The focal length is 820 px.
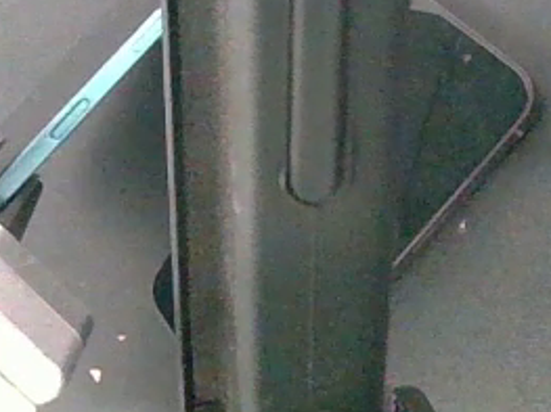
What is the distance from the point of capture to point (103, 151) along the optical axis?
34.2cm

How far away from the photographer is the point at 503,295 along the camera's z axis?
0.780ft

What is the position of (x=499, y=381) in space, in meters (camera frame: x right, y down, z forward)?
(0.064, 0.050, 0.234)

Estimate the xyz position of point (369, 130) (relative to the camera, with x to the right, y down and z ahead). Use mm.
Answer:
(6, -5, 52)

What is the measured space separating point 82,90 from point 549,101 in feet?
0.509

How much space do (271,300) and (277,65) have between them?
1.6 centimetres

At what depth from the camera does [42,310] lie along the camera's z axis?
0.188 metres

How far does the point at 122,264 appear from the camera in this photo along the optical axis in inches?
12.69

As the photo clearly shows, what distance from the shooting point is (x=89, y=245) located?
1.098ft

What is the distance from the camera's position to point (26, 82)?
14.96 inches

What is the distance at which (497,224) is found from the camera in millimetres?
243

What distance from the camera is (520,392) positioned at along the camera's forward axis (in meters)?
0.230

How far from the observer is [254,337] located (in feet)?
0.189

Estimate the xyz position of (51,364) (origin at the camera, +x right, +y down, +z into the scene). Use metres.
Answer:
(-0.048, 0.034, 0.181)
